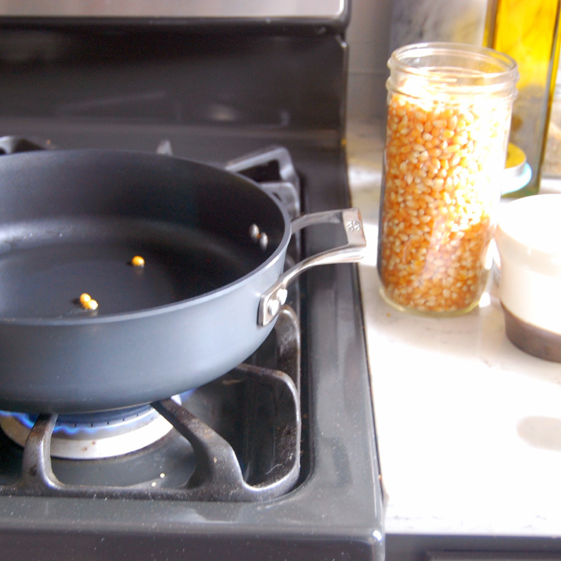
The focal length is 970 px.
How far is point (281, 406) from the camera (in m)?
0.563
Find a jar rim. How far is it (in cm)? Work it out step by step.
Position in the image: (456, 68)
Opposite edges: (388, 62), (517, 74)
Size in pixels = √((517 - 388)² + (74 - 62)²) = 130 px
True size ≈ 8.6 cm
Distance = focal length × true size / size in pixels = 970 × 8.6 / 130 = 64.2 cm
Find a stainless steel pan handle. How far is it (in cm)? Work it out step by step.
Position in the image: (321, 258)
Opposite edges: (257, 315), (359, 212)
Size in pixels = √((359 - 257)² + (315 - 212)²) = 145 px
True size ≈ 8.5 cm
Distance = focal length × true size / size in pixels = 970 × 8.5 / 145 = 56.9 cm
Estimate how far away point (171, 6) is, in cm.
76.8
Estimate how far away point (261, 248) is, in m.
0.661
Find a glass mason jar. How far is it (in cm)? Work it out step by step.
Position in the image: (442, 172)
Opposite edges: (429, 314), (456, 45)
Size in pixels = √((456 - 429)² + (314 - 45)²) = 270 px
True size ≈ 17.3 cm
Distance = focal length × true size / size in pixels = 970 × 17.3 / 270 = 62.2 cm
